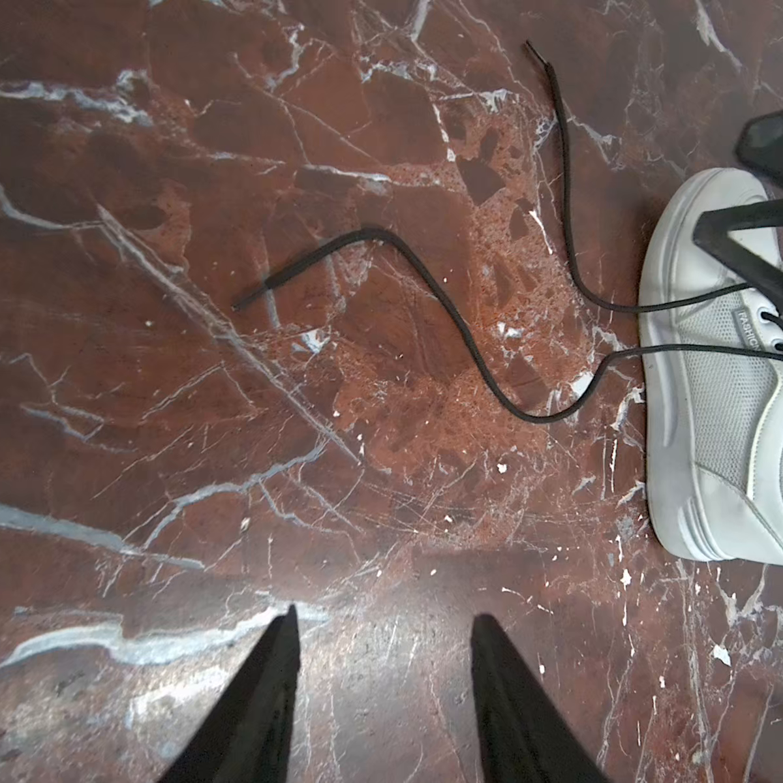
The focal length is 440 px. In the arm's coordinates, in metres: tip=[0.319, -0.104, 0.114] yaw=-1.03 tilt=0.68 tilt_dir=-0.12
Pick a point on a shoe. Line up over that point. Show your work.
Shoe: at (741, 425)
Going straight down, the gripper lands at: (270, 530)
Gap right in the picture: about 0.254 m
Gap up in the picture: about 0.040 m
Picture right, in the arm's axes = (cos(yaw), sin(yaw)) = (cos(-1.03), sin(-1.03)) = (0.515, -0.857)
Picture up, in the arm's axes = (-sin(yaw), cos(yaw)) = (0.857, 0.515)
Move = gap right * picture right + gap up * picture up = 0.254 * (0.515, -0.857) + 0.040 * (0.857, 0.515) = (0.165, -0.197) m
Goal = tip + move = (0.319, -0.104) + (0.165, -0.197) = (0.484, -0.301) m
Distance to move = sqrt(0.165^2 + (-0.197)^2) = 0.257 m
Lined up before the move (within 0.02 m)? 0.257 >= 0.02, so no
